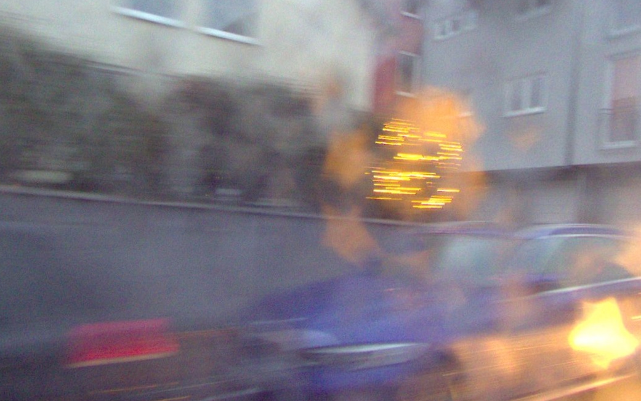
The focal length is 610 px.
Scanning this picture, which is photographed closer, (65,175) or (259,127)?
(65,175)

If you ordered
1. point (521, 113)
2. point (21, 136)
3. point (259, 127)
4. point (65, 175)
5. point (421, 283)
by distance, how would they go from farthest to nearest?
point (521, 113) > point (259, 127) > point (65, 175) > point (21, 136) > point (421, 283)

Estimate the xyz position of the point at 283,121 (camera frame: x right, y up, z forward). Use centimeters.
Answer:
(-45, 90, 717)

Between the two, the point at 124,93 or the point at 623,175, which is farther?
the point at 623,175

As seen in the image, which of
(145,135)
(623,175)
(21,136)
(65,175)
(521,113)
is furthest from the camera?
(521,113)

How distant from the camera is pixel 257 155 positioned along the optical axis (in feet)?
22.7

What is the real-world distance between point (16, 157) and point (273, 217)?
2911 millimetres

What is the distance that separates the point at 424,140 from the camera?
8910 millimetres

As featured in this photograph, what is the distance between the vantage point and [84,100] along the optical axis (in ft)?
19.0

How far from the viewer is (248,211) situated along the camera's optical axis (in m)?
7.04

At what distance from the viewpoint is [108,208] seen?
5922 mm

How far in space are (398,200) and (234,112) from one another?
289cm

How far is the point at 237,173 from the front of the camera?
22.8 ft

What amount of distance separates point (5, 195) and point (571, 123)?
16638 mm

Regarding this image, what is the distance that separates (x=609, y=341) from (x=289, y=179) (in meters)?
3.78

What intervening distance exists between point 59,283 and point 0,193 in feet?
10.7

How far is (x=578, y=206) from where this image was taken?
61.4 feet

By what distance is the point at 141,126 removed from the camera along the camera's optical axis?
634 centimetres

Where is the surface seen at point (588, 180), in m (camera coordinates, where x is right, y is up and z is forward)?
(7.88, 0.56, 18.74)

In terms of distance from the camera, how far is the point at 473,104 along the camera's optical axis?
71.3 feet

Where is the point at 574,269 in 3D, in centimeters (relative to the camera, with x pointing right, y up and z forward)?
(198, -52, 494)

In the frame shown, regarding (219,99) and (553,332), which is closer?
(553,332)

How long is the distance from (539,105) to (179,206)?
1562cm
